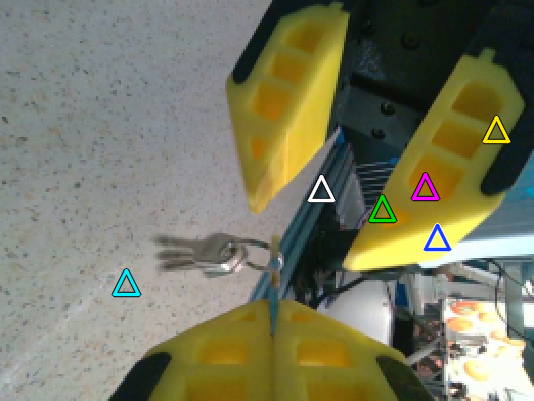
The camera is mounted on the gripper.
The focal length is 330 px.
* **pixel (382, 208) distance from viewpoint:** 84 mm.
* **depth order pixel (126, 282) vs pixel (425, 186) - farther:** Pixel (126, 282).
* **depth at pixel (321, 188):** 576 mm.
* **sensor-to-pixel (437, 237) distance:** 83 mm.
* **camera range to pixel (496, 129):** 82 mm.
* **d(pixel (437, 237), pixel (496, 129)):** 31 mm.
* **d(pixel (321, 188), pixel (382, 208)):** 498 mm.
